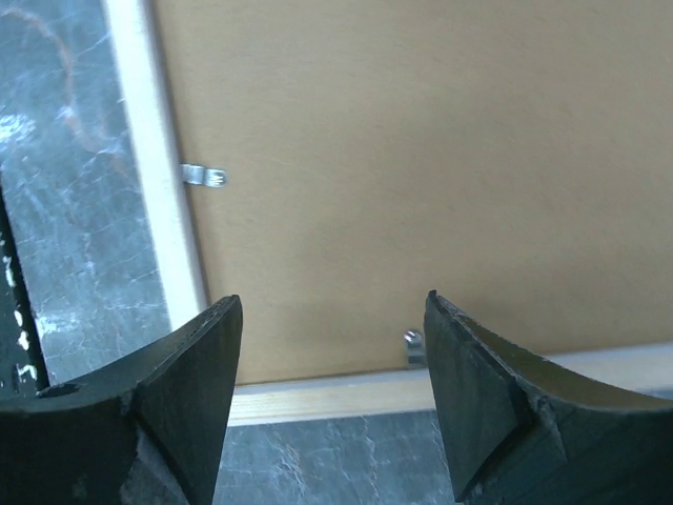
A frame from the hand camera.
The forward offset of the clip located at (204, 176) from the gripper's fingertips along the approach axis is 7.0cm.
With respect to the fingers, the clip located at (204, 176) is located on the left.
